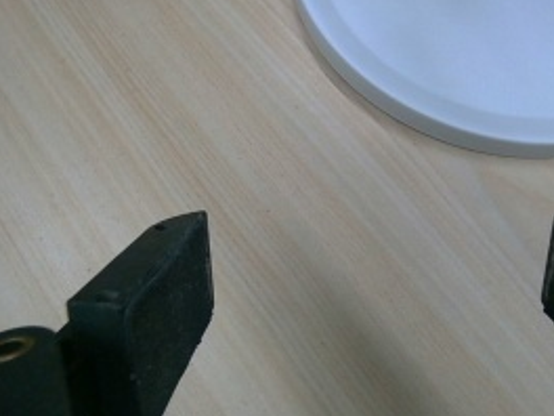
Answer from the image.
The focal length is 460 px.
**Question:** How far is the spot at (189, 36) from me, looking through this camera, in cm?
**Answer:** 21.0 cm

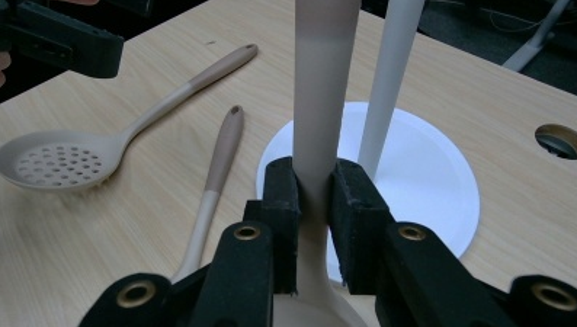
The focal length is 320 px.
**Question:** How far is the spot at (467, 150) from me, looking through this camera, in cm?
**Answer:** 33.5 cm

